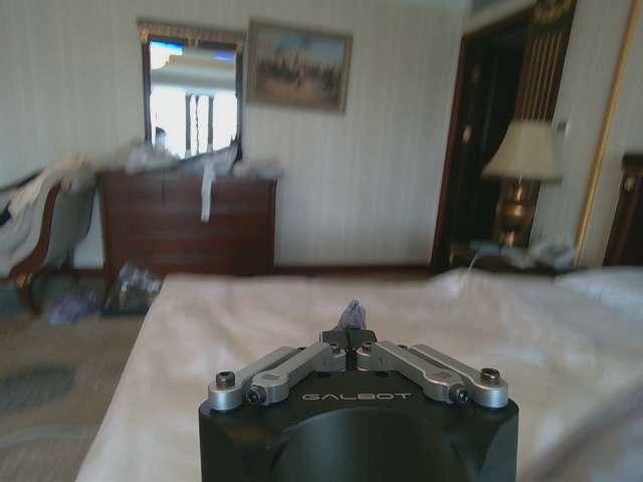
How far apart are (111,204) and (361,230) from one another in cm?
201.9

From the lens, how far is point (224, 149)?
108.67 inches

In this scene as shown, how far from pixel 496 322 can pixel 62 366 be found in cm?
198.0

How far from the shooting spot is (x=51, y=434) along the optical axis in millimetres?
1494

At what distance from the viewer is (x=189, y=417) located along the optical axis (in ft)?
2.399

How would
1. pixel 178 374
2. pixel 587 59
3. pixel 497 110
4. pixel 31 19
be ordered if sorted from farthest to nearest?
pixel 497 110 > pixel 31 19 > pixel 587 59 > pixel 178 374

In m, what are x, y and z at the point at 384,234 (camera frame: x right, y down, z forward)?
(0.564, -0.108, 3.669)

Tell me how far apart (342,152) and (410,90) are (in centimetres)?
79.0

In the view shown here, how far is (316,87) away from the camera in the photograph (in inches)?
125.60

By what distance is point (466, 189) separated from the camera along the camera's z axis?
11.655ft

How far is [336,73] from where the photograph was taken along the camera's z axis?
3.199 meters

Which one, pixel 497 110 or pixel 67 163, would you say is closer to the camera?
pixel 67 163

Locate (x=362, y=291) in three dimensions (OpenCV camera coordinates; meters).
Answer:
(0.143, 0.167, 1.457)

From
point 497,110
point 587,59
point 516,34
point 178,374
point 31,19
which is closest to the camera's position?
point 178,374

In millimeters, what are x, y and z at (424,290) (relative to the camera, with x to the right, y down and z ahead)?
(402, 177, 1575)

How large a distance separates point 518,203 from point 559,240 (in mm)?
317

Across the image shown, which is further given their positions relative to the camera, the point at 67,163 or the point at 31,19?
the point at 31,19

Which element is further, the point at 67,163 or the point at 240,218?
the point at 240,218

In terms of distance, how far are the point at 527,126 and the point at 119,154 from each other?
255.0 cm

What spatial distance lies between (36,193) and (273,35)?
197.2 centimetres

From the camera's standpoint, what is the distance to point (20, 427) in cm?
151.8

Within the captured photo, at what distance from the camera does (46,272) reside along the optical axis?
2955 millimetres

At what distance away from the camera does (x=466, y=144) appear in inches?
136.62
